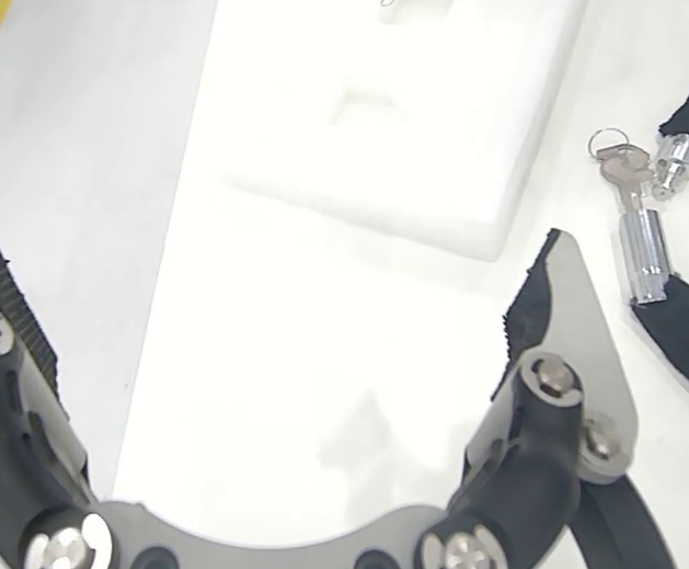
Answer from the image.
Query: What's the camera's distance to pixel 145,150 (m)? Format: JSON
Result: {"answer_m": 1.293}
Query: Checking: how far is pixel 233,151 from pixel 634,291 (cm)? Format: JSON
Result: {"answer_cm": 24.5}
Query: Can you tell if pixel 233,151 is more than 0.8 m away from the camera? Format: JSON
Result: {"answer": false}
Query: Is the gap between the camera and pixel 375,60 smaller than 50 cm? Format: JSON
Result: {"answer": true}
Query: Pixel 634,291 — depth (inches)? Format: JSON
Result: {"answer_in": 11.1}
